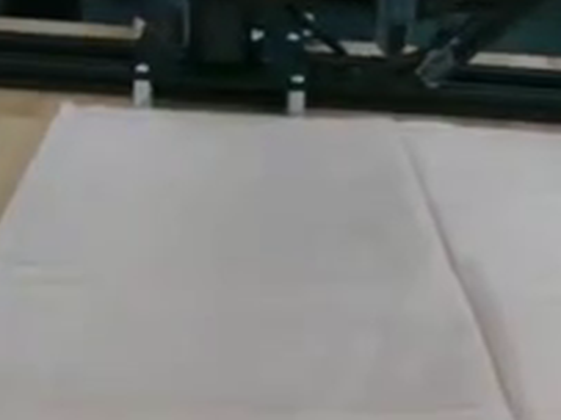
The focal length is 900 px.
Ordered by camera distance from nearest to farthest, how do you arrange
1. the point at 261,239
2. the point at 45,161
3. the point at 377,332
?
the point at 377,332 → the point at 261,239 → the point at 45,161

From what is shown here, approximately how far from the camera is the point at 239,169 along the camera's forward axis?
0.55 metres

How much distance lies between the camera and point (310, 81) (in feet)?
2.14

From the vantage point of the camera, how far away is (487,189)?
0.55m

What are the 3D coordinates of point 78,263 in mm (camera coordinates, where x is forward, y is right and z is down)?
(438, -95, 27)

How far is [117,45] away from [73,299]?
32.2 centimetres

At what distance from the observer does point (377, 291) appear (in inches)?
16.97

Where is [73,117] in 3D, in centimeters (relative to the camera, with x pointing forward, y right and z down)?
(60.8, -13.3, -5.8)

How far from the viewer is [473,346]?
1.288ft

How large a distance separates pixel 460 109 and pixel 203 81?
186mm

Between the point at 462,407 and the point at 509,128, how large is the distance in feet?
1.13

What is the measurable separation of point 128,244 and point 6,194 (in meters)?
0.09

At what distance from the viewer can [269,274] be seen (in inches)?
17.28

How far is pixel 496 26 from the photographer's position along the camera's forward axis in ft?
2.13

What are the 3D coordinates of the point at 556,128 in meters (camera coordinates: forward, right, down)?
(0.662, 0.205, -0.060)

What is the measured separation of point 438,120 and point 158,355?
0.35m

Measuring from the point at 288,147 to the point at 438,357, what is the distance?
237mm

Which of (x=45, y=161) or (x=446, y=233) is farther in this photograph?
(x=45, y=161)

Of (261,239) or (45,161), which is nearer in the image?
(261,239)

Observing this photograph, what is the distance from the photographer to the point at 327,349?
38.4 cm

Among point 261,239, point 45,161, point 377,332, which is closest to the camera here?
point 377,332

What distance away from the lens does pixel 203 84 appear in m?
0.64
